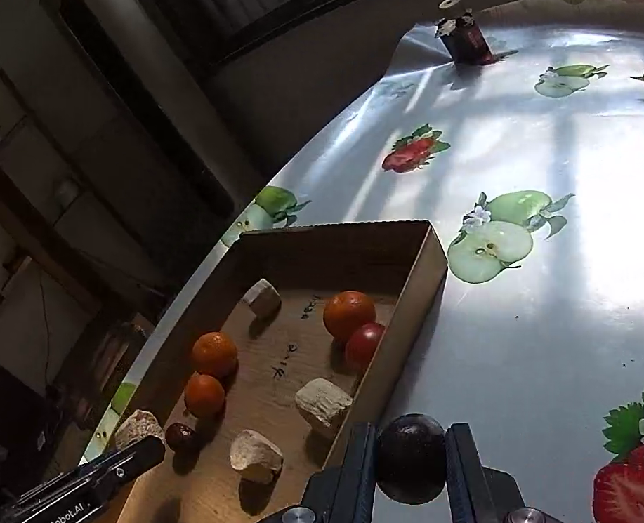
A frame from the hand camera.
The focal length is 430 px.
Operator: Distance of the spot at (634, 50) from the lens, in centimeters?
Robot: 37.1 centimeters.
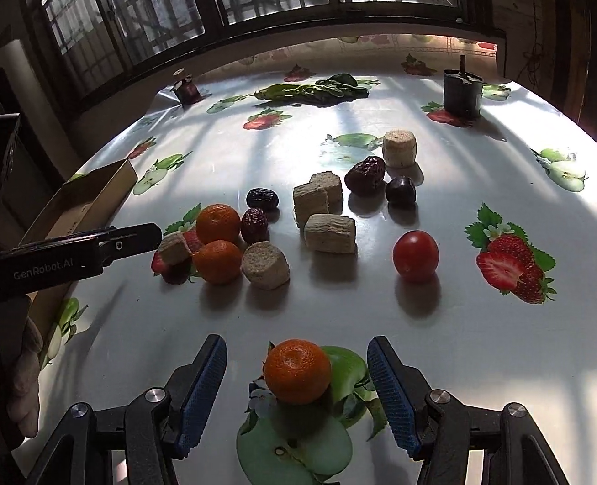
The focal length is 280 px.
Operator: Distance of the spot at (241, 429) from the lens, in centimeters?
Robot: 12.4 centimeters.
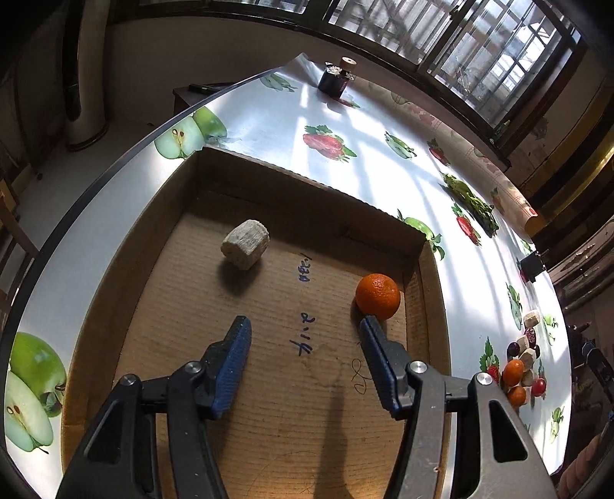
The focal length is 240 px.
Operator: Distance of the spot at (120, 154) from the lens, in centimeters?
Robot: 100.3 centimeters.
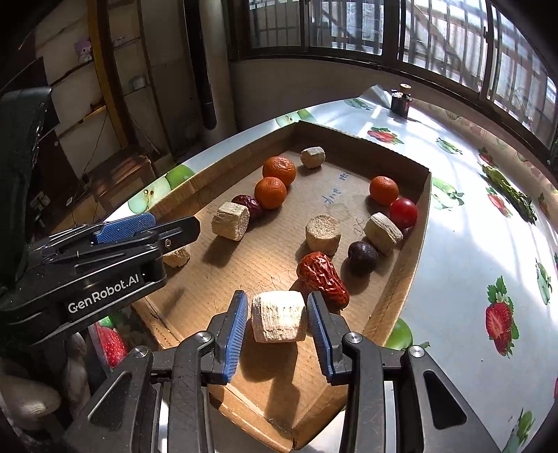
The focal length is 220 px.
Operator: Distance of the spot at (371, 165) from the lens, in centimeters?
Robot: 25.1 centimeters.
